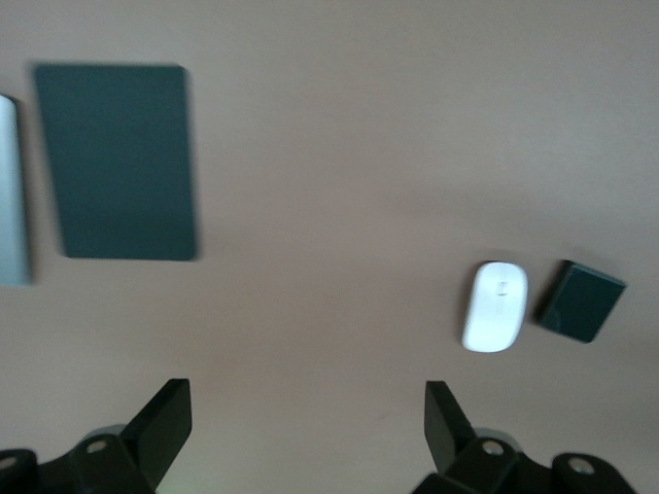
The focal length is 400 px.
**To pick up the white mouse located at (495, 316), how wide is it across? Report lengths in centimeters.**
6.4 centimeters

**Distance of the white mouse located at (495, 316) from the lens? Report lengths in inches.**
17.8 inches

